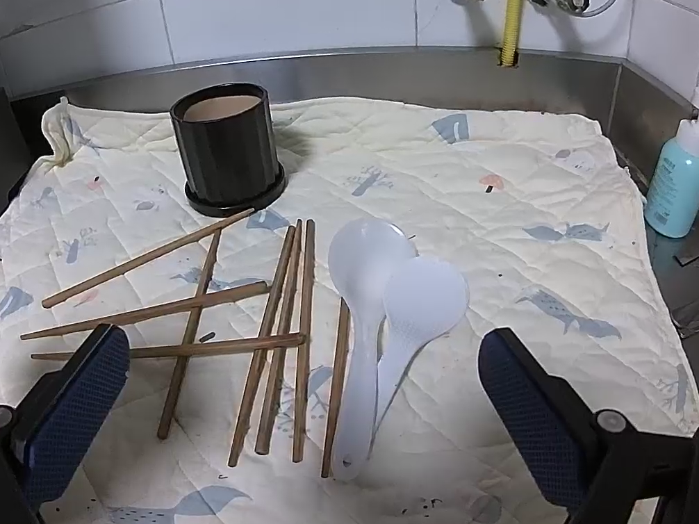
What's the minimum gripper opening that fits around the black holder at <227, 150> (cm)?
9.9 cm

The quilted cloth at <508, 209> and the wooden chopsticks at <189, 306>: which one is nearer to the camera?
the wooden chopsticks

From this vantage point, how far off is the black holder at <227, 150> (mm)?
407 mm

